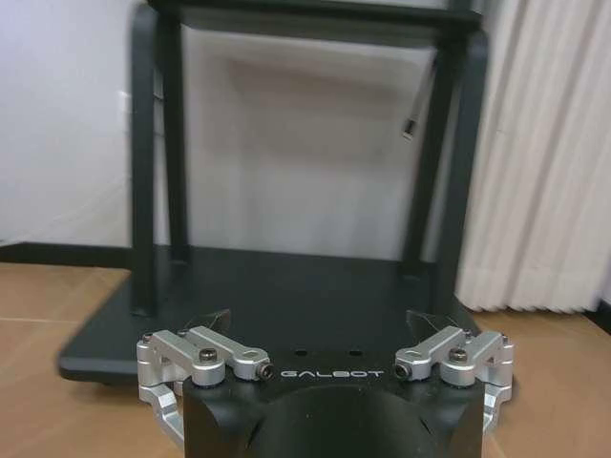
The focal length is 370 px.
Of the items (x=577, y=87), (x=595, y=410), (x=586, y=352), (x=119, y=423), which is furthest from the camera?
(x=586, y=352)

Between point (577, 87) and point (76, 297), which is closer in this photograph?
point (577, 87)

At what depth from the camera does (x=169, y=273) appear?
0.80m

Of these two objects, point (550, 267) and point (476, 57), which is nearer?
point (476, 57)

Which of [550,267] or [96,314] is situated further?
[550,267]

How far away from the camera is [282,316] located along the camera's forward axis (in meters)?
0.69

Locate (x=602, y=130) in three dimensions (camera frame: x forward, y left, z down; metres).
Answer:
(0.735, -0.601, -0.206)

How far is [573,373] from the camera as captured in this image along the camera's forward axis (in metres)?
0.73

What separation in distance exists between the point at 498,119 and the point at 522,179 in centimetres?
13.7

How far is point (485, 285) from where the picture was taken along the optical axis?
2.789ft

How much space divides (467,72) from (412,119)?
150 millimetres

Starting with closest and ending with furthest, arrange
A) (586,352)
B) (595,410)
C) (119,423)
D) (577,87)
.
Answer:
(119,423) < (595,410) < (577,87) < (586,352)

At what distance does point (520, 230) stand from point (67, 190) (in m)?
1.06

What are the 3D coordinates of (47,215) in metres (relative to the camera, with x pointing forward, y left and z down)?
(0.922, 0.631, -0.046)

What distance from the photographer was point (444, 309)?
0.65 metres

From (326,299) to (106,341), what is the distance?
1.307 feet

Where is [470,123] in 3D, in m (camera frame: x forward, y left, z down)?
(0.592, -0.270, -0.176)

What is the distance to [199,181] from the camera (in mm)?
905

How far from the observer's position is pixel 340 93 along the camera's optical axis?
838mm

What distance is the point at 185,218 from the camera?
810 mm

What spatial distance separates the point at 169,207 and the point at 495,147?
26.93 inches

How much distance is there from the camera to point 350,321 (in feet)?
2.27

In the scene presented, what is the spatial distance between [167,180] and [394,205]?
0.54 m
